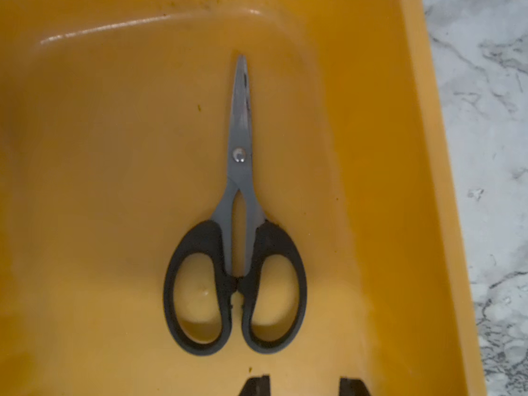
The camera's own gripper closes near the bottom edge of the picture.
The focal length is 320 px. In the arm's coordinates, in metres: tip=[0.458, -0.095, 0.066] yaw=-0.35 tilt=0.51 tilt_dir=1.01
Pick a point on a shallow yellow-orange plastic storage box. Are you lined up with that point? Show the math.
Shallow yellow-orange plastic storage box: at (43, 171)
Where the gripper would land: (292, 339)
Gap right in the image ≈ -0.104 m
Gap up in the image ≈ 0.069 m
Image right, in the arm's axes = (cos(yaw), sin(yaw)) = (cos(-0.35), sin(-0.35)) = (0.939, -0.343)
Image up, in the arm's axes = (-sin(yaw), cos(yaw)) = (0.343, 0.939)
Move = gap right × image right + gap up × image up = -0.104 × (0.939, -0.343) + 0.069 × (0.343, 0.939) = (-0.074, 0.100) m
Goal = tip + move = (0.458, -0.095) + (-0.074, 0.100) = (0.384, 0.005) m
Length of the move = √((-0.074)² + 0.100²) = 0.124 m
Lined up (within 0.02 m)? 0.124 ≥ 0.02, so no
